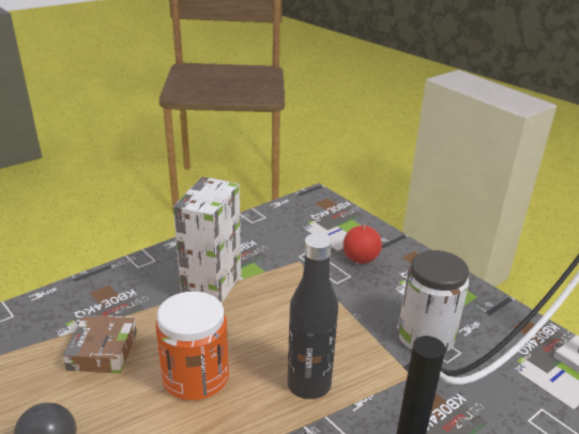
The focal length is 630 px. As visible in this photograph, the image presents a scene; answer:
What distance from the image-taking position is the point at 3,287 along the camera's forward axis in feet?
6.790

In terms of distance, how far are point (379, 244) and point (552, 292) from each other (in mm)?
406

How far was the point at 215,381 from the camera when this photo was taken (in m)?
0.802

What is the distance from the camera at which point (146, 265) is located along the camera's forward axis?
3.487ft

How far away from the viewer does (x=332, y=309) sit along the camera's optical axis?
2.459 ft

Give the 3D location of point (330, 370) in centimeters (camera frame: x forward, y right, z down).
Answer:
(80.5, 5.2, 19.8)

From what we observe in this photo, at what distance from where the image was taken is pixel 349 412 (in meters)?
0.801

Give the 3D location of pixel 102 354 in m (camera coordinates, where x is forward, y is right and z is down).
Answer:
(0.839, -0.247, 0.182)

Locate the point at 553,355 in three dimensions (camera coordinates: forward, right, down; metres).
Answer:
(0.892, 0.385, 0.201)

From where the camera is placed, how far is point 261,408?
80.0cm

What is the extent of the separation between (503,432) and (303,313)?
30.3 centimetres

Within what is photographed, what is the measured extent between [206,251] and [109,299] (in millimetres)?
188

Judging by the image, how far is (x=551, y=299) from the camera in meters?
2.079

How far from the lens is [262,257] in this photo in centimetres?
109.2

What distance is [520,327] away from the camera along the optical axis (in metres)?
0.664
